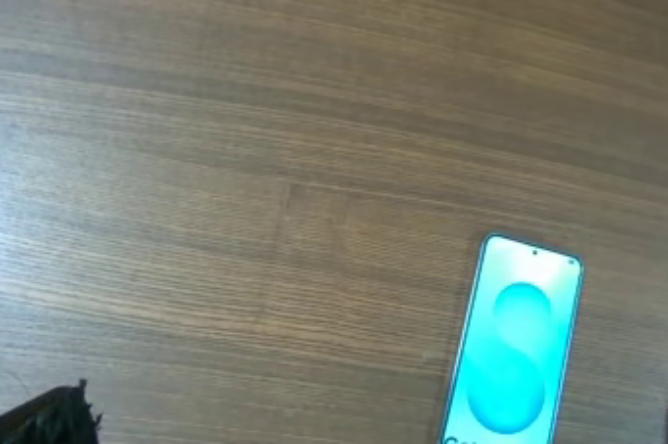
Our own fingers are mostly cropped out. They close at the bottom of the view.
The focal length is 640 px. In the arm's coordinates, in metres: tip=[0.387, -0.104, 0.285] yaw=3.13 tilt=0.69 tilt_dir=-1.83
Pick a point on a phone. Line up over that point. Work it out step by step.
Phone: pixel (525, 288)
Where the gripper would land: (302, 358)
Offset right in the picture: about 0.140 m
Offset up in the picture: about 0.046 m
Picture right, in the arm's axes = (cos(yaw), sin(yaw)) = (cos(3.13), sin(3.13)) = (-1.000, 0.012)
Picture up, in the arm's axes = (-sin(yaw), cos(yaw)) = (-0.012, -1.000)
Move = offset right * picture right + offset up * picture up = 0.140 * (-1.000, 0.012) + 0.046 * (-0.012, -1.000) = (-0.141, -0.044) m
Goal = tip + move = (0.387, -0.104) + (-0.141, -0.044) = (0.246, -0.148) m
Distance to move = sqrt((-0.141)^2 + (-0.044)^2) = 0.148 m
Lined up before moving (within 0.02 m)? 0.148 >= 0.02, so no
